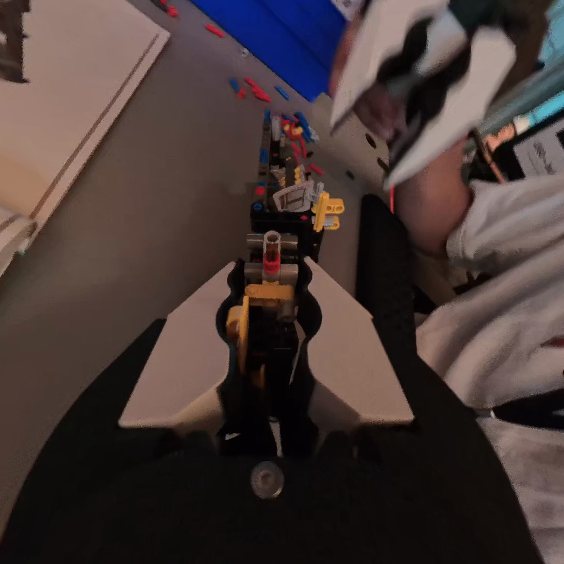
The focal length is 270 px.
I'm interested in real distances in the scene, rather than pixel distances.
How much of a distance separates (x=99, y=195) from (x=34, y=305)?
0.260 ft

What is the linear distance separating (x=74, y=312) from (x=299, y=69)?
43.3 centimetres

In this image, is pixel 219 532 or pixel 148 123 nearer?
pixel 219 532

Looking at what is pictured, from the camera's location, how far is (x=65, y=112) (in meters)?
0.17

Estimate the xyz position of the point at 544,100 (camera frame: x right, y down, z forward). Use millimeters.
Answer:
(4179, -2883, 4614)

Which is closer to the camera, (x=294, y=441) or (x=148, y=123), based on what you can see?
(x=294, y=441)

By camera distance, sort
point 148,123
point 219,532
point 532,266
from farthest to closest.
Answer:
point 532,266
point 148,123
point 219,532

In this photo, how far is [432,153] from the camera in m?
0.15

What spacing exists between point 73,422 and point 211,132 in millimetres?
273

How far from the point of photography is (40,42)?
18.4 centimetres

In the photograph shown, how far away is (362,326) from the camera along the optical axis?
0.304ft

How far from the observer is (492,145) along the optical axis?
3.94m

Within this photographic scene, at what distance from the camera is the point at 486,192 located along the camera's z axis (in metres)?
0.39

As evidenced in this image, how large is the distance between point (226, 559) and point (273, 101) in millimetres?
434

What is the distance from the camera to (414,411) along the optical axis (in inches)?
2.58

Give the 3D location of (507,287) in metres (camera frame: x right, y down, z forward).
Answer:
(0.275, 0.008, 0.342)

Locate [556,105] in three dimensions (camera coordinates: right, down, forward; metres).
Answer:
(4.261, -2.722, 4.502)

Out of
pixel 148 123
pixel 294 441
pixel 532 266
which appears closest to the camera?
pixel 294 441

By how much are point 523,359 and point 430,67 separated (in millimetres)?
285

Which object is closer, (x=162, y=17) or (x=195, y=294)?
(x=195, y=294)

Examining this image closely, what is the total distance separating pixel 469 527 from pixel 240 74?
0.43m

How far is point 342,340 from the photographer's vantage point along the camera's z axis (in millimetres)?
86

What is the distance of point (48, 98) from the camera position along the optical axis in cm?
17.2
